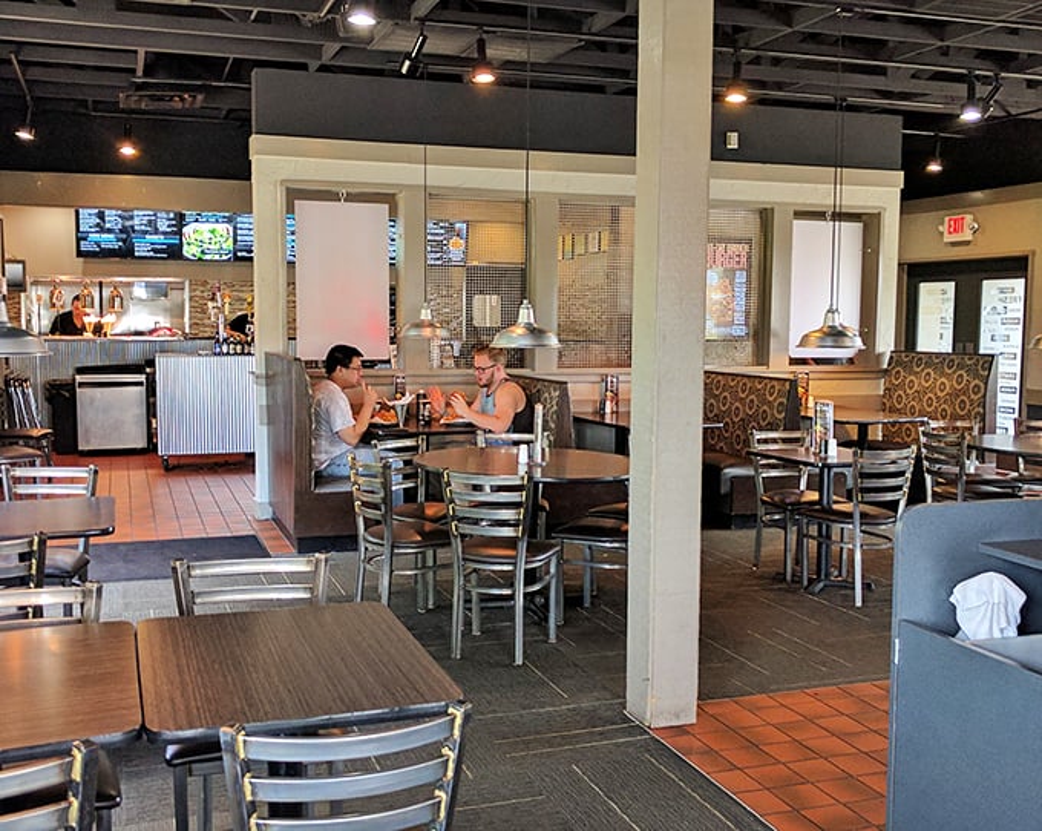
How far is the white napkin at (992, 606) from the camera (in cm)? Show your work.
Opposite edges: (948, 598), (1027, 598)
Actual span ≈ 19.1 cm
Apparent span = 1027 - 948 = 79 px
Focal length ≈ 1100 px
Depth = focal length × actual span / apparent span = 1100 × 19.1 / 79 = 265.9 cm
